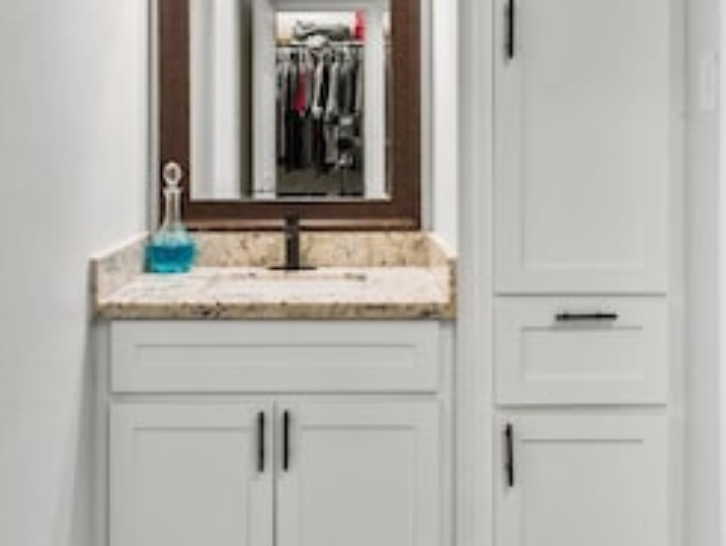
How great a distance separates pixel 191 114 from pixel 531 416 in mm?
1420

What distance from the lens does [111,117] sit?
278 cm

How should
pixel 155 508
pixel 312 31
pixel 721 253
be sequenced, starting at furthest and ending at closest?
pixel 312 31 → pixel 155 508 → pixel 721 253

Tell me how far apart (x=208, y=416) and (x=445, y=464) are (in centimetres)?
60

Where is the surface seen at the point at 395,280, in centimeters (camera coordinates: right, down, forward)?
(9, 1, 305)

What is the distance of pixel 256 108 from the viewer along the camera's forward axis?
10.9ft

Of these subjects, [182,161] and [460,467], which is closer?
[460,467]

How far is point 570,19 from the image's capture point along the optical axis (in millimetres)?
2494

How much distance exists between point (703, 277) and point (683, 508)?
0.58 meters

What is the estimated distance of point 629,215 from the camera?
2.55m

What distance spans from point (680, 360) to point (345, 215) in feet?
3.87

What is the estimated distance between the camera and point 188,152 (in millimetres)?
3289

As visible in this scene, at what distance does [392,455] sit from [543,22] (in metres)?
1.12

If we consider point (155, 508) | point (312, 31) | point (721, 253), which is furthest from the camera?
point (312, 31)

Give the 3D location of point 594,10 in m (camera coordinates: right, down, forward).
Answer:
(0.55, -0.63, 2.49)

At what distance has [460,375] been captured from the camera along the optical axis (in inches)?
104

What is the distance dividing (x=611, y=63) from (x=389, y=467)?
3.69 ft

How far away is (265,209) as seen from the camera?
11.0 feet

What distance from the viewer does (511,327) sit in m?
2.59

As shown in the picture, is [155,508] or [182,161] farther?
[182,161]

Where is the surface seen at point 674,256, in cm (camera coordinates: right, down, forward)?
(74, -4, 256)

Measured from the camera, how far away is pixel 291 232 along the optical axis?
3228 millimetres

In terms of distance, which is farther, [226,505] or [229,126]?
[229,126]
